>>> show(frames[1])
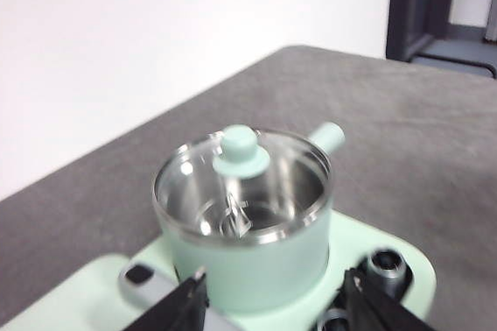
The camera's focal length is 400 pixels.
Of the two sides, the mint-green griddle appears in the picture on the left.
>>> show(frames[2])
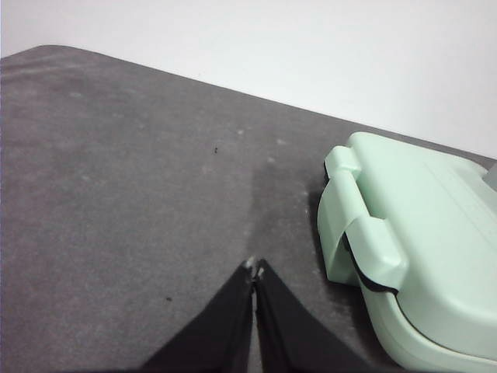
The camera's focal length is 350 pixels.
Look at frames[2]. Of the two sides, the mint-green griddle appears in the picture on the right.
